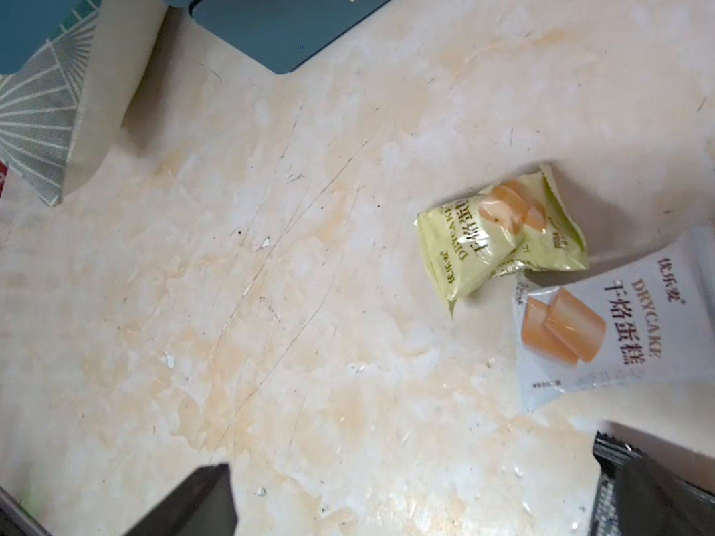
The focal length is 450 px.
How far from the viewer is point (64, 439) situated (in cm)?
43.4

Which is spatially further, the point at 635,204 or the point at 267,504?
the point at 267,504

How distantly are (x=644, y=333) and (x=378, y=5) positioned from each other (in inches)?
9.23

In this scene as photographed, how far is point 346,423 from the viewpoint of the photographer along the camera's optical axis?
0.835 ft

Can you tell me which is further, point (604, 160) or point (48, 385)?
point (48, 385)

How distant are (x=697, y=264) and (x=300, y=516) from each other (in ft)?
0.761

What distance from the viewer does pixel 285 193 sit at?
313 millimetres

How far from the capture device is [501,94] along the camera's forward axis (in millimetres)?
224

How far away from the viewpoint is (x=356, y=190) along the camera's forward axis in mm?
275

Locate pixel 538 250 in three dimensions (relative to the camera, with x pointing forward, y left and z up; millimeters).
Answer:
(179, -76, 7)

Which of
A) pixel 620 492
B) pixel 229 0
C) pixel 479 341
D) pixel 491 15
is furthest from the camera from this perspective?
pixel 229 0

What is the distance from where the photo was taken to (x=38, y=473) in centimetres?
45.2

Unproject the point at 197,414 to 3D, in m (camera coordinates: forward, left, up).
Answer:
(0.332, 0.106, -0.092)

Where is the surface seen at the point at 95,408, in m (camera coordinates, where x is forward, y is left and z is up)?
(0.413, 0.213, -0.107)

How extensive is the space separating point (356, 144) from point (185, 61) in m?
0.227

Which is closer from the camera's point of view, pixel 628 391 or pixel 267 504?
pixel 628 391

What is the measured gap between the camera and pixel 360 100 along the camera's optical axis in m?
0.283

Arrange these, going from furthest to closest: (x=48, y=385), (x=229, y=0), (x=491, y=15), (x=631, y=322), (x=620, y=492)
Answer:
(x=48, y=385)
(x=229, y=0)
(x=491, y=15)
(x=631, y=322)
(x=620, y=492)

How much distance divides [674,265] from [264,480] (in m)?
0.246

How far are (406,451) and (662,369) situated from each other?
12.7 cm

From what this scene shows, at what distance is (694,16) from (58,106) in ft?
1.270

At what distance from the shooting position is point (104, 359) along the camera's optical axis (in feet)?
1.367

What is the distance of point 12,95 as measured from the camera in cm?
32.8
